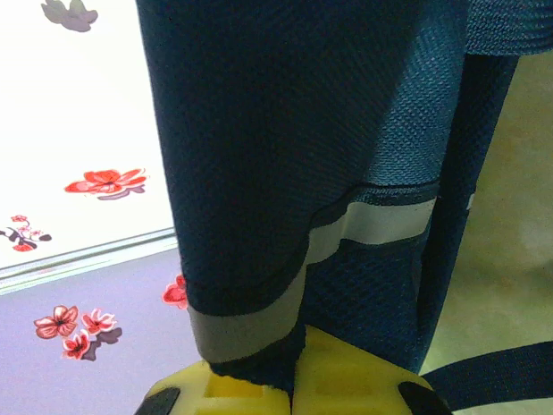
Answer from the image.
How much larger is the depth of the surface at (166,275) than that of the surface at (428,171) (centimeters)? 62 centimeters, approximately.
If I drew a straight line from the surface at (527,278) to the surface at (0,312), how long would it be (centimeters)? Straight line: 77 centimeters.
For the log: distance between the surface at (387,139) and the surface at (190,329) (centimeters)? My estimate is 66 centimeters.
